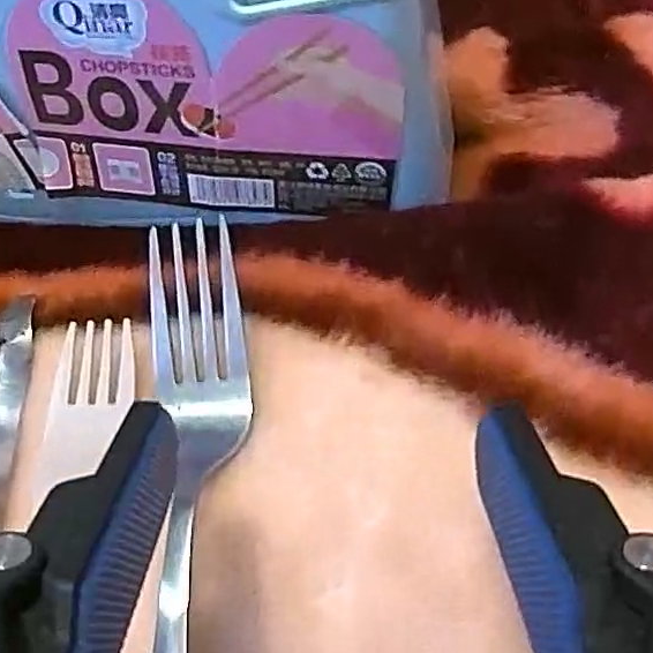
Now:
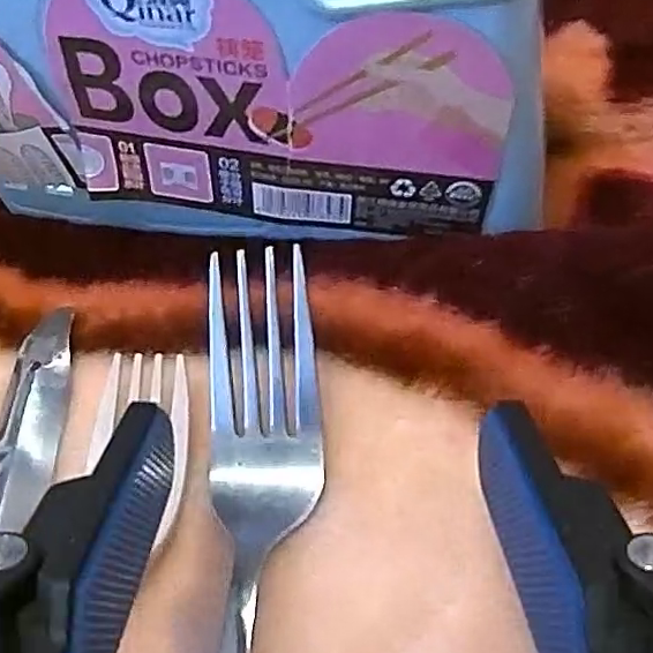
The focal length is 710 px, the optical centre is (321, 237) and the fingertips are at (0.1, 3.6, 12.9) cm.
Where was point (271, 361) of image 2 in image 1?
[204, 322]
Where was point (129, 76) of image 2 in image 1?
[79, 82]
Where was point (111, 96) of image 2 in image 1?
[64, 101]
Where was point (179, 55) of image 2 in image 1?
[120, 62]
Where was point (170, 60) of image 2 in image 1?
[112, 66]
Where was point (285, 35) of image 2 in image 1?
[207, 39]
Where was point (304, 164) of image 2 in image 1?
[230, 153]
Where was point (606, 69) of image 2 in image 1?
[504, 65]
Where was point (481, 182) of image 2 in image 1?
[384, 162]
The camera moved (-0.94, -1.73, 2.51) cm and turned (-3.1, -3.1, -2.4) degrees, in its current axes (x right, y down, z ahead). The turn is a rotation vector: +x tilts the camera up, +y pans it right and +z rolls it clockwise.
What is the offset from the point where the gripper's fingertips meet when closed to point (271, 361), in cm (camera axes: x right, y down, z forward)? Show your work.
Same point in image 1: (204, 322)
Lens distortion: small
Without the rotation = (204, 322) rotated by (3.1, 3.1, 2.4) degrees = (241, 279)
Disparity in y = 279 - 361 = -82 px
Pixels from centre = 279 - 237 = 42 px
Depth = (focal length × move down - pixels from centre × move ahead) / disparity = (710 × (-1.73) - 42 × 2.51) / (-82) = (-1228.3 - 105.42) / (-82) = -1333.72 / (-82) = 16.3 cm
Right of the camera = (x - centre x) × depth / focal length = (271 - 321) × 16.3 / 710 = -1.1 cm
Down from the camera = (y - centre y) × depth / focal length = (361 - 237) × 16.3 / 710 = 2.8 cm
Offset = (right, down, depth) - fingertips = (-1.1, 2.8, 16.3) - (0.1, 3.6, 12.9) = (-1.2, -0.8, 3.4) cm
Between the fingers? no
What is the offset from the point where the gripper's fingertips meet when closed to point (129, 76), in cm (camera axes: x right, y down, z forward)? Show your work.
Same point in image 1: (79, 82)
Lens distortion: too large to triangulate
Depth ≈ 16.4 cm
Right of the camera ≈ -4.6 cm
Down from the camera ≈ -3.9 cm
Offset = (right, down, depth) - fingertips = (-4.6, -3.9, 16.4) - (0.1, 3.6, 12.9) = (-4.7, -7.5, 3.5) cm
Between the fingers? no
